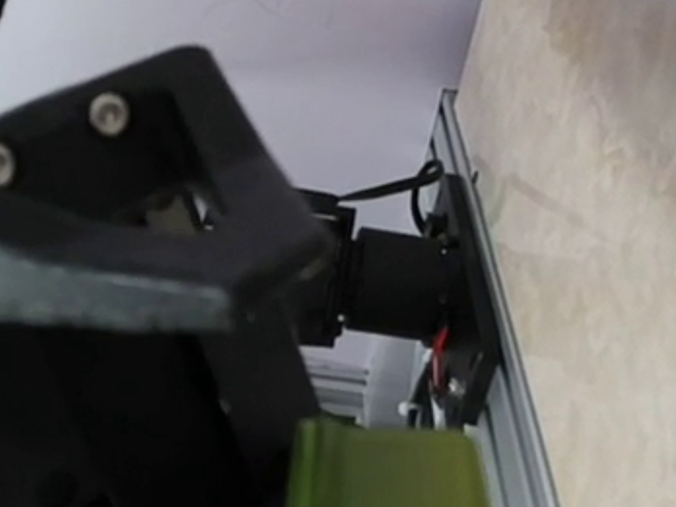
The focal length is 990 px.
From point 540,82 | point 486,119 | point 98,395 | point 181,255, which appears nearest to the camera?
point 181,255

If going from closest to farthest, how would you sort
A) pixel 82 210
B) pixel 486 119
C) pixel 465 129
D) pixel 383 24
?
pixel 82 210 < pixel 486 119 < pixel 465 129 < pixel 383 24

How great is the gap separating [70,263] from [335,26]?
632mm

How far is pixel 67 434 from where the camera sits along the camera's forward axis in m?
0.174

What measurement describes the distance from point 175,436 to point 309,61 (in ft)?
1.932

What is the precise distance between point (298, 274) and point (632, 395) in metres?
0.242

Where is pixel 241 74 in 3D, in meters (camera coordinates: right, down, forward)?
(-0.074, -0.138, 0.757)

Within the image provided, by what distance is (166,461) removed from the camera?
0.621 feet

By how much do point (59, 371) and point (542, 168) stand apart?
0.341 meters

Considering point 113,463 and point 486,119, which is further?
point 486,119

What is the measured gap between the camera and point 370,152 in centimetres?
80.4

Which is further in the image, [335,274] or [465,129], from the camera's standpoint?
[465,129]

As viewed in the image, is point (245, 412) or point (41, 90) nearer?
point (245, 412)

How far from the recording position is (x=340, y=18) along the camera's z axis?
2.383ft

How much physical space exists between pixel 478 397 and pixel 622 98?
0.190 metres

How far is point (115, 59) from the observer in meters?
0.750

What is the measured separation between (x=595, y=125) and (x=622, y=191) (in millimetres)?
51

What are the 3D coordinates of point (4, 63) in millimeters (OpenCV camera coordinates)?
(-262, -149, 751)

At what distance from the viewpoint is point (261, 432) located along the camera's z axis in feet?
0.642

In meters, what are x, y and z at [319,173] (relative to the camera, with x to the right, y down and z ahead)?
(-0.015, -0.066, 0.817)

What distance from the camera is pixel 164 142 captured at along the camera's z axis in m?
0.162

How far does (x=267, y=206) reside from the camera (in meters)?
0.126

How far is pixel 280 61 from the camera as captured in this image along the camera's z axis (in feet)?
2.461
